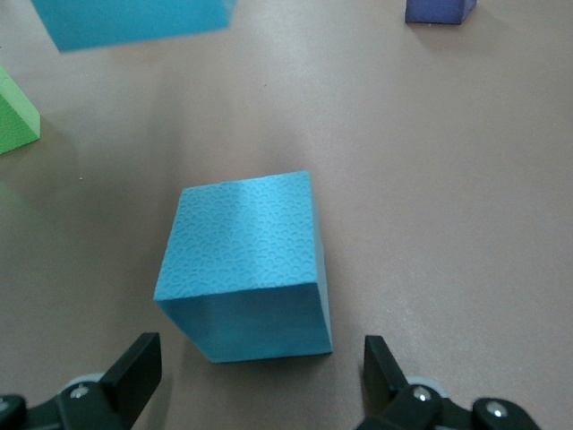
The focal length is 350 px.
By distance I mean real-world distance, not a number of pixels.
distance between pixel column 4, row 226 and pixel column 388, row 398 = 12.1 inches
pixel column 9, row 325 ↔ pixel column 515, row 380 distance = 10.8 inches
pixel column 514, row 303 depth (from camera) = 6.5 inches
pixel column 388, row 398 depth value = 4.5 inches
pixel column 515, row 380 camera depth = 5.7 inches
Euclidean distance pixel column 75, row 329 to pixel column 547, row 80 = 14.9 inches
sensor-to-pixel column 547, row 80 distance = 10.7 inches
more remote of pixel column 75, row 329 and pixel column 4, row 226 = Pixel column 4, row 226
